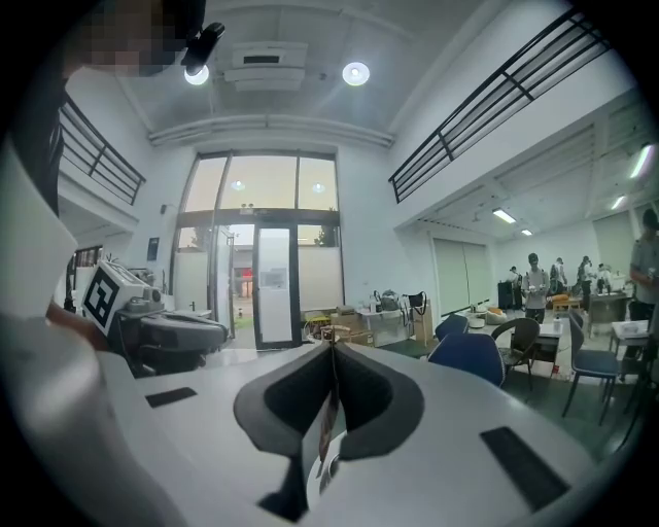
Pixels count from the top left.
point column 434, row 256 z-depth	4.0 m
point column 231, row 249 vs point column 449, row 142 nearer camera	Point column 449, row 142
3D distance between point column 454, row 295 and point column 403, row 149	4.8 m
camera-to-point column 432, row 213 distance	3.5 m
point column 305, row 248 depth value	3.5 m
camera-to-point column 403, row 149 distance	3.5 m
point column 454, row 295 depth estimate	4.4 m
